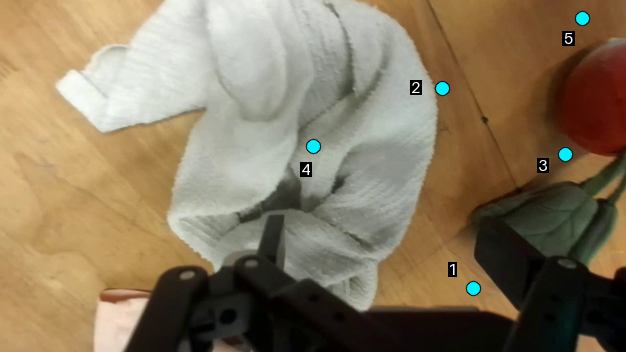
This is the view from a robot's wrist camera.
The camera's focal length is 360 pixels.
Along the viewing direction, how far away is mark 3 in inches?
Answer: 11.5 inches
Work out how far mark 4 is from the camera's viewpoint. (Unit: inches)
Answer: 7.9 inches
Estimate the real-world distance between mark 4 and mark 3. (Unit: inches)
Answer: 8.8 inches
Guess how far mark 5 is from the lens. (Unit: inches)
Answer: 10.4 inches
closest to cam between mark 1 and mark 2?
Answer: Mark 2
